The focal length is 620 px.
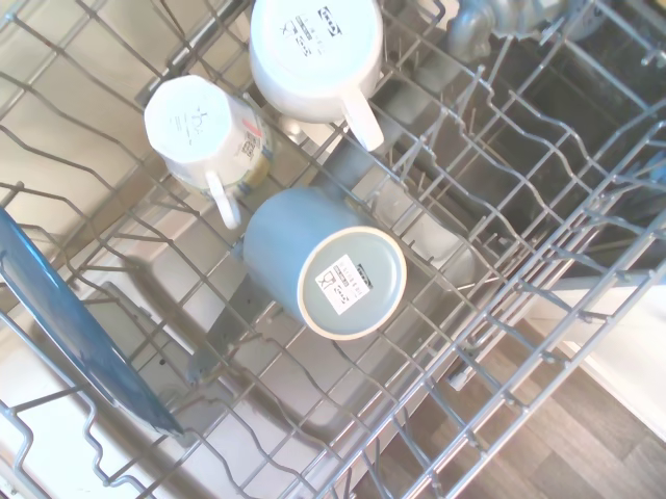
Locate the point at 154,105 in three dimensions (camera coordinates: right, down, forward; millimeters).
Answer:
(-121, -96, 406)

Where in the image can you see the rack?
[500,301]

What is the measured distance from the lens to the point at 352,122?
0.429 metres

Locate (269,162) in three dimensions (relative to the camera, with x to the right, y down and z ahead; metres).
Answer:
(-0.056, -0.069, 0.473)

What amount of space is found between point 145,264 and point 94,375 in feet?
1.489

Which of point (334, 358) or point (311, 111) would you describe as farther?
point (334, 358)

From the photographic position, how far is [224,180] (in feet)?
1.461

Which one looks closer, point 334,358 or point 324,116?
point 324,116

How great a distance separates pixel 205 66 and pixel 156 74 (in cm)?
4.2

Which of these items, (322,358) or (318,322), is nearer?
(318,322)

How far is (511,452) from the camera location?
1102mm

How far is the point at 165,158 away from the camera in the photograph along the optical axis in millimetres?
415

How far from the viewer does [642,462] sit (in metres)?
1.094

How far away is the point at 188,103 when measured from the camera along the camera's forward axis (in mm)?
405

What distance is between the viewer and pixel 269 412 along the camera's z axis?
736 mm

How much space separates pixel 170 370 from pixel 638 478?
0.849 meters

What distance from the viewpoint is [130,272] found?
75.2cm

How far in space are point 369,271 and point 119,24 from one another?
264 millimetres

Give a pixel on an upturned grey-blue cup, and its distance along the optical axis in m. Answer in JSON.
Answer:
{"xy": [328, 270], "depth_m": 0.377}
